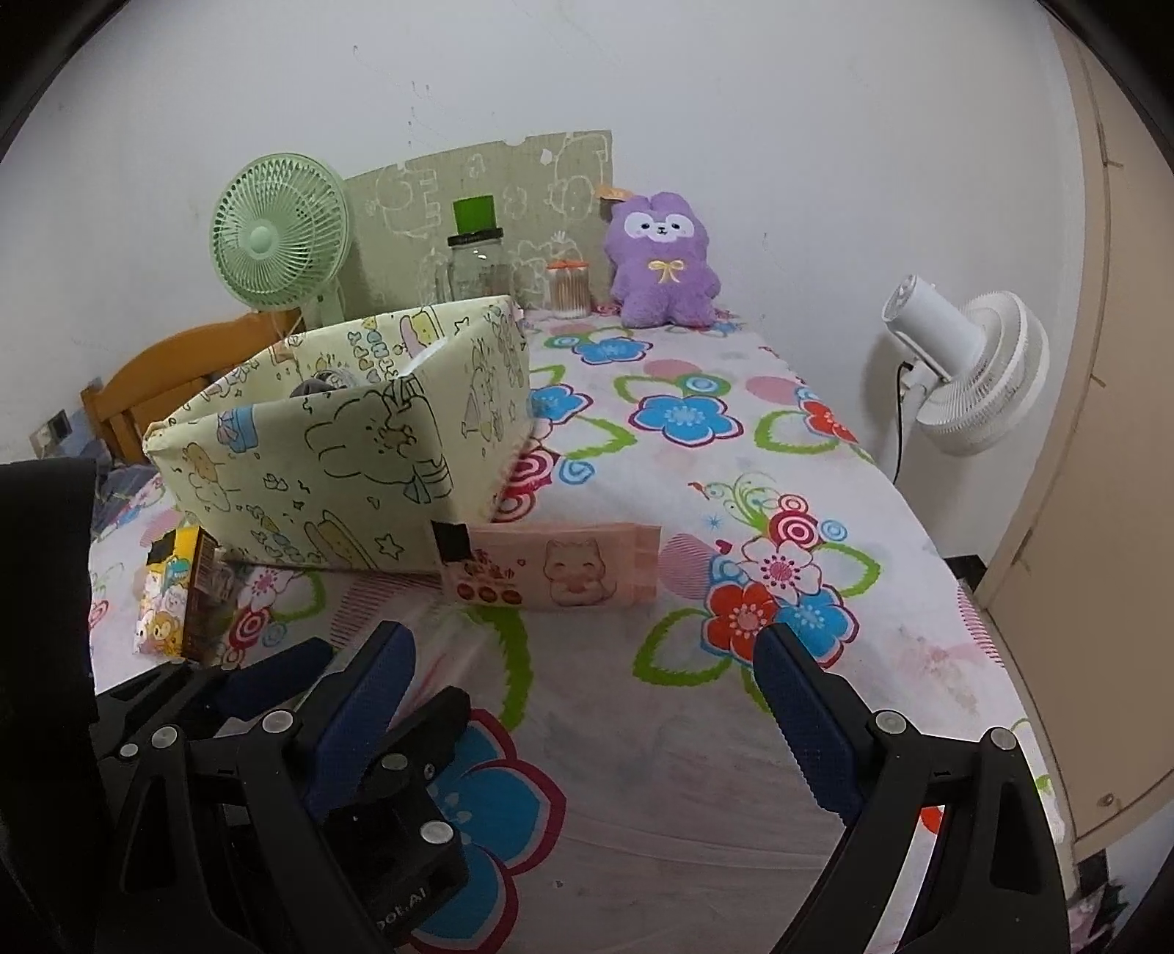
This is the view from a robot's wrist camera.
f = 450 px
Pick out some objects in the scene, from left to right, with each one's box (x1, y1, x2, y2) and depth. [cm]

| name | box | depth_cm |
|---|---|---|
| yellow patterned storage box | [144, 297, 532, 572] | 16.0 |
| green fan | [211, 153, 351, 327] | 37.0 |
| pink tissue pack | [433, 523, 660, 610] | 17.7 |
| glass jar | [445, 227, 513, 301] | 49.6 |
| cotton swab container | [544, 260, 591, 318] | 57.1 |
| purple plush toy | [604, 192, 721, 328] | 49.1 |

